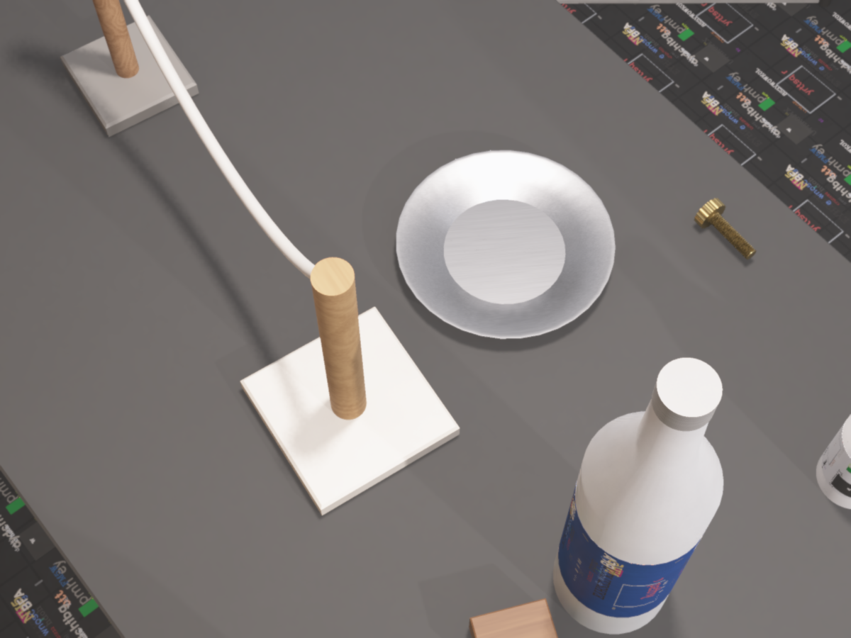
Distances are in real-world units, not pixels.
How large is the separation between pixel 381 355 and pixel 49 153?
31.9 centimetres

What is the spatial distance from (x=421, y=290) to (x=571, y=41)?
0.271m

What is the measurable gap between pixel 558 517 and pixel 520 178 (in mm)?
266

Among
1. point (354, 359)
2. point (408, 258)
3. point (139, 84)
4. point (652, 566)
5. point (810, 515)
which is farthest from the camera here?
point (139, 84)

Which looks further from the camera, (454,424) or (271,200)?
(271,200)

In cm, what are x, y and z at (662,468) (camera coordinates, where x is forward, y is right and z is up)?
(66.6, 11.8, -7.5)

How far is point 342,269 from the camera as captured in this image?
0.769 meters

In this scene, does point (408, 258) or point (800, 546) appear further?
point (408, 258)

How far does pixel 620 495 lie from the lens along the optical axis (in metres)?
0.691

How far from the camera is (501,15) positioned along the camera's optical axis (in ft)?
3.620

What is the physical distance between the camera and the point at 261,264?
39.13 inches

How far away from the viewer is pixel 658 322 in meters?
0.971

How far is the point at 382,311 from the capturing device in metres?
0.975

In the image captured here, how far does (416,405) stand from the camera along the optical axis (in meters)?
0.924

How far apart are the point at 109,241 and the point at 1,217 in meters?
0.087

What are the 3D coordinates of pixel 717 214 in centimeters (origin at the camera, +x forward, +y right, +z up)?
(99.5, 21.7, 7.8)

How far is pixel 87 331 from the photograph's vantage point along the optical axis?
0.968 metres
